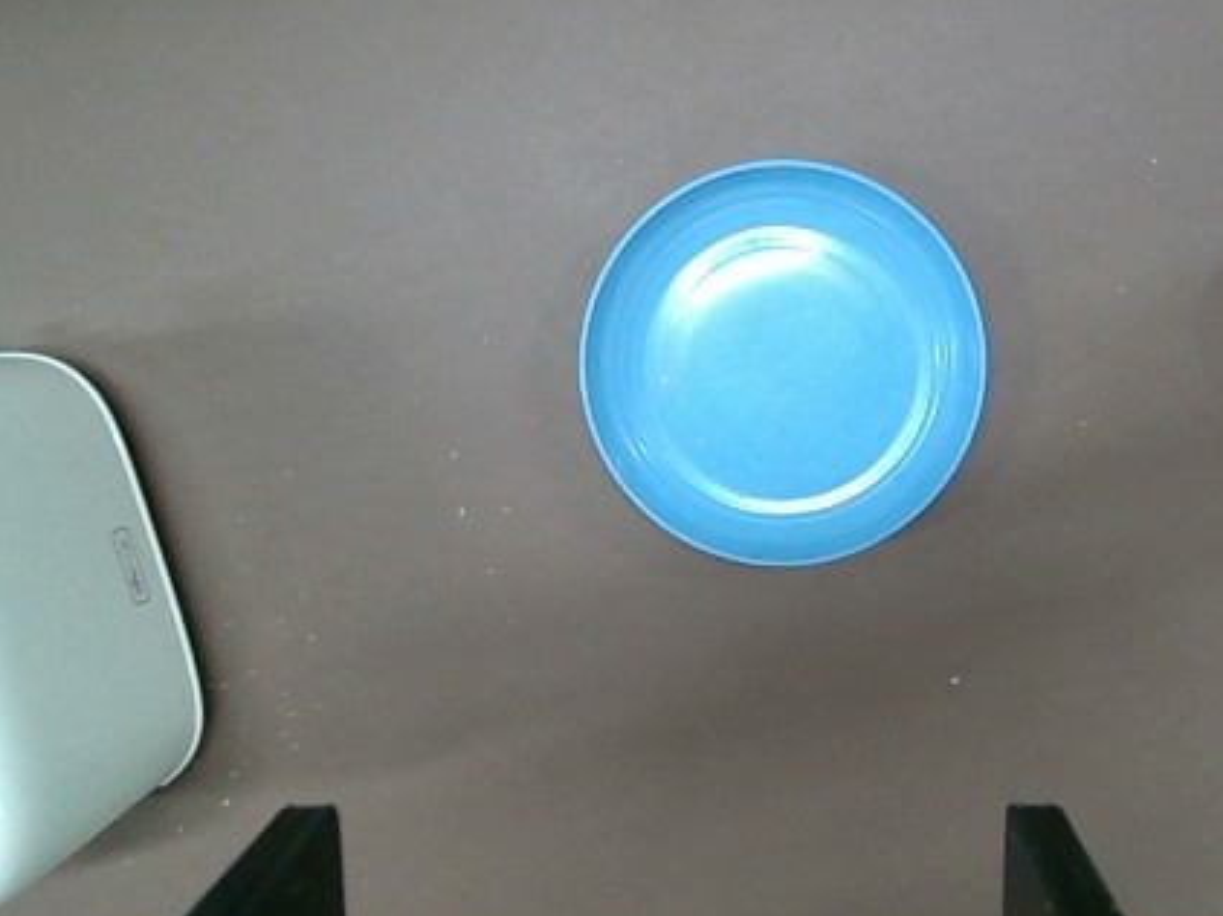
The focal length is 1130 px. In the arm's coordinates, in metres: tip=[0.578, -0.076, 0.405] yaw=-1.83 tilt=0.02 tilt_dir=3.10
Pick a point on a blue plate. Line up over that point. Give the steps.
Blue plate: pixel (781, 349)
Going straight down, the gripper lands at: (724, 440)
Offset right in the image ≈ 0.028 m
Offset up in the image ≈ 0.045 m
Image right, in the arm's axes = (cos(yaw), sin(yaw)) = (cos(-1.83), sin(-1.83)) = (-0.256, -0.967)
Image up, in the arm's axes = (-sin(yaw), cos(yaw)) = (0.967, -0.256)
Move = offset right × image right + offset up × image up = 0.028 × (-0.256, -0.967) + 0.045 × (0.967, -0.256) = (0.036, -0.039) m
New position = tip + move = (0.578, -0.076) + (0.036, -0.039) = (0.614, -0.115) m
Length of the move = √(0.036² + (-0.039)²) = 0.053 m
Lined up already (within 0.02 m)? 0.053 ≥ 0.02, so no
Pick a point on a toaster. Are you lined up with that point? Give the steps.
Toaster: pixel (7, 694)
Going straight down, the gripper lands at: (724, 440)
Offset right in the image ≈ -0.276 m
Offset up in the image ≈ -0.073 m
Image right, in the arm's axes = (cos(yaw), sin(yaw)) = (cos(-1.83), sin(-1.83)) = (-0.256, -0.967)
Image up, in the arm's axes = (-sin(yaw), cos(yaw)) = (0.967, -0.256)
Move = offset right × image right + offset up × image up = -0.276 × (-0.256, -0.967) + (-0.073) × (0.967, -0.256) = (0.000, 0.286) m
New position = tip + move = (0.578, -0.076) + (0.000, 0.286) = (0.578, 0.210) m
Length of the move = √(0.000² + 0.286²) = 0.286 m
Lined up (within 0.02 m)? 0.286 ≥ 0.02, so no
